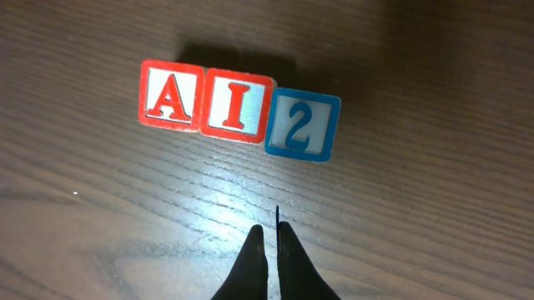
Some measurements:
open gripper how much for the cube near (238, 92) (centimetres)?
A grasp on the cube near (238, 92) requires a jaw opening of about 2.9 cm.

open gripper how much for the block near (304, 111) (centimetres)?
A grasp on the block near (304, 111) requires a jaw opening of about 3.0 cm.

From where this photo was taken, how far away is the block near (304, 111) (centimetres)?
The range from the camera to the block near (304, 111) is 11.8 cm.

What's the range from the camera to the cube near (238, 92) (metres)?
The z-distance from the camera to the cube near (238, 92) is 0.119 m.

